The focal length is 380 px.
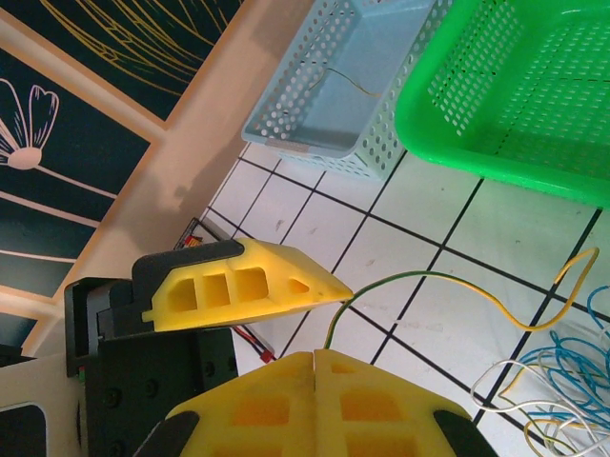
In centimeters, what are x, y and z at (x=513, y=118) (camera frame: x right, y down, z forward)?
(20.6, -11.3, 36.9)

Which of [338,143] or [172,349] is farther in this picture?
[338,143]

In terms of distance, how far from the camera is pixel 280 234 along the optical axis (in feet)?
1.681

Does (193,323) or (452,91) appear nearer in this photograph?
(193,323)

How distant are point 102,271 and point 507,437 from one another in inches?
25.07

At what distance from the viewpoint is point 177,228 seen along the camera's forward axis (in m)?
0.712

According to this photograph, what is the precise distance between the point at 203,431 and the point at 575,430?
0.991 feet

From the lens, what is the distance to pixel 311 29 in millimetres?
540

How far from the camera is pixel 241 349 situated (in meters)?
0.471

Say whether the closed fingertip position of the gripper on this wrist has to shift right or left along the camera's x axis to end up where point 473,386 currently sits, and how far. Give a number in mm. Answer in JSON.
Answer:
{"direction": "right", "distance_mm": 135}

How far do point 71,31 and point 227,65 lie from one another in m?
0.237

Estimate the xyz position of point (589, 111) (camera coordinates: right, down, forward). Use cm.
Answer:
(25.1, -10.6, 32.8)

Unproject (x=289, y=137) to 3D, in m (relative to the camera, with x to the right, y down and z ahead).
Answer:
(-0.023, -0.142, 0.563)

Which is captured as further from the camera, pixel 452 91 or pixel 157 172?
pixel 157 172

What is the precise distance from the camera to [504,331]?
0.306 meters

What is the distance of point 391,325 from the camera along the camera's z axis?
14.46 inches

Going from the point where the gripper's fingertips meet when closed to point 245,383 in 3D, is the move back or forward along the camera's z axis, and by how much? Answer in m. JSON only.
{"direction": "back", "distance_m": 0.020}

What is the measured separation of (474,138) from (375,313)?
0.206 metres

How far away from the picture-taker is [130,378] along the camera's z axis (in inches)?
5.18

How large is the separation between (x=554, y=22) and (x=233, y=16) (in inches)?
18.97

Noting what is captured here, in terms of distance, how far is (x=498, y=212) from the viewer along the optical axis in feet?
1.137

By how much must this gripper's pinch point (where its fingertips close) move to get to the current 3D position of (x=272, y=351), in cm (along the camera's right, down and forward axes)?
(-4.0, 10.6, 34.9)

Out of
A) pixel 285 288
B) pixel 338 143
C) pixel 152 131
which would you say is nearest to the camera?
pixel 285 288

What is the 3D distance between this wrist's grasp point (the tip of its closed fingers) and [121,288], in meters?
0.075

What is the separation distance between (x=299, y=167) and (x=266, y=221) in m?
0.092

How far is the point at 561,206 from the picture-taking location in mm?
316

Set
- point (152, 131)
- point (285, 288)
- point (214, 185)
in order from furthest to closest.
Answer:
point (214, 185), point (152, 131), point (285, 288)
